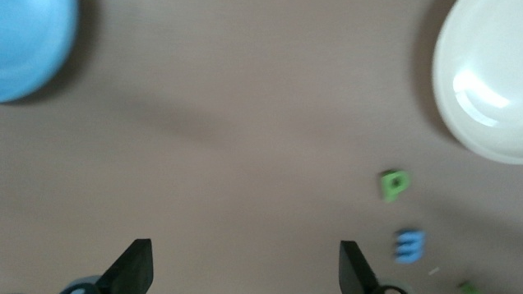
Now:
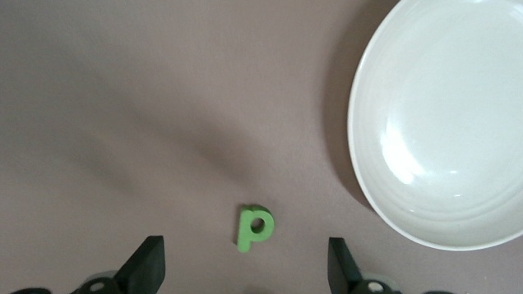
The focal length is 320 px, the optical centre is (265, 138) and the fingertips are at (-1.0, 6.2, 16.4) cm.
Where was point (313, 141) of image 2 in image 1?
[407, 104]
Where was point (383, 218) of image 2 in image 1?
[482, 152]
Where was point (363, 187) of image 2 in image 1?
[461, 132]
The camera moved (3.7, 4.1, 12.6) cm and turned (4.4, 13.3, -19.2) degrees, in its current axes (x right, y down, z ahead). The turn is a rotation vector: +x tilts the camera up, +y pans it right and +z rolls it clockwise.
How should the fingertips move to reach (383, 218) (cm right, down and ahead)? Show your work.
Match in image 1: (482, 152)
Lens distortion: small, but there's too little parallax to triangulate reliably
Depth: about 21.1 cm
Right of the camera = (x - centre x) * depth / focal length = (383 - 265) * 21.1 / 320 = 7.8 cm
Down from the camera = (y - centre y) * depth / focal length = (218 - 138) * 21.1 / 320 = 5.3 cm
From the fingertips = (right, down, depth) - fingertips = (7.8, 5.3, 21.1) - (-1.0, 6.2, 16.4) = (8.8, -0.9, 4.7) cm
Is that point where the fingertips would close? no
